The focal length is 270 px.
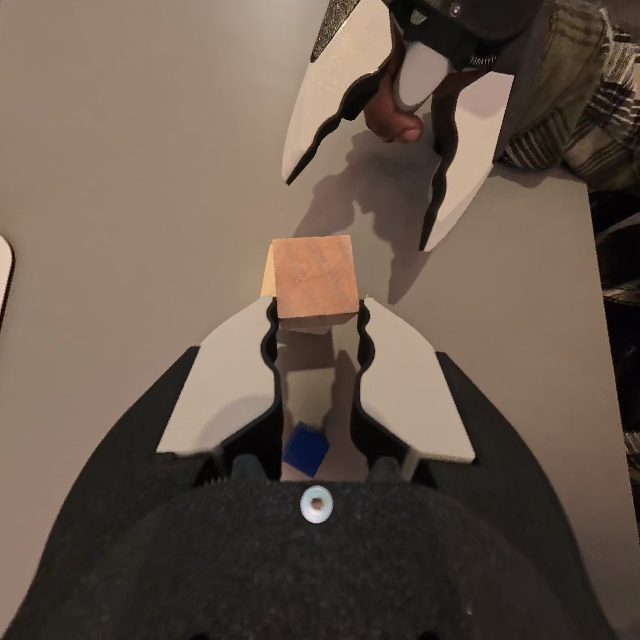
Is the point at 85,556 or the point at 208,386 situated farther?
the point at 208,386

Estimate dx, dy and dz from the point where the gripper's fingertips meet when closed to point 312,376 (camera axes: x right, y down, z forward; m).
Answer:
(-0.005, 0.056, 0.078)

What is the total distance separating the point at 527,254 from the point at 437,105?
0.159 meters

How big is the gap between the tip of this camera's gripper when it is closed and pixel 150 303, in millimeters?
155

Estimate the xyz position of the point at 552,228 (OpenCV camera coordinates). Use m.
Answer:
(0.233, -0.091, 0.268)

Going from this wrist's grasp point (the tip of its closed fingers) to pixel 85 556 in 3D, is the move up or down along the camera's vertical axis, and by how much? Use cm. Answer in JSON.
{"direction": "down", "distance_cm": 5.0}

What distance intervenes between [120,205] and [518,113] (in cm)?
28.8

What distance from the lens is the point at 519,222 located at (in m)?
0.266

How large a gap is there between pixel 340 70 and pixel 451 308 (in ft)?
0.631

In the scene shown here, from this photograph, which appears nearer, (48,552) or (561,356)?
(48,552)

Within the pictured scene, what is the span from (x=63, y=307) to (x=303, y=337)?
0.621 ft

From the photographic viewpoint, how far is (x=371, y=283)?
0.240 meters

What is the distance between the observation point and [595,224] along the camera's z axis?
1.441 ft

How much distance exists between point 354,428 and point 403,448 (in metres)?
0.016

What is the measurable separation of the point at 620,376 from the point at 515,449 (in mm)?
367

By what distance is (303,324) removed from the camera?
142mm

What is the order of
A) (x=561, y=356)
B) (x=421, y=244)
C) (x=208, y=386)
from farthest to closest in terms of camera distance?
(x=561, y=356), (x=421, y=244), (x=208, y=386)

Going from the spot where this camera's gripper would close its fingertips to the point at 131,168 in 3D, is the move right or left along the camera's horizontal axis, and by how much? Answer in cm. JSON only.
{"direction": "left", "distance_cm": 16.3}

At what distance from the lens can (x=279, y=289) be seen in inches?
4.86

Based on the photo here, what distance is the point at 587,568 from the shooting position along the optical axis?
21.8cm

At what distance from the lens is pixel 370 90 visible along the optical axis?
0.491ft

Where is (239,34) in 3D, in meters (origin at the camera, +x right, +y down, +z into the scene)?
(-0.080, -0.283, 0.267)

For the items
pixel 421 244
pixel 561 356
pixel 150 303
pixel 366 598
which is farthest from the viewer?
pixel 561 356

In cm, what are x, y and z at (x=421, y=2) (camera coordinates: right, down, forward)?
(4.9, -15.2, 12.8)

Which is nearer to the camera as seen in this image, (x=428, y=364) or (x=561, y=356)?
(x=428, y=364)

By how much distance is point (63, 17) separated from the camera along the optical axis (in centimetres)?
24.9

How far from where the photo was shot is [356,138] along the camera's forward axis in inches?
10.30
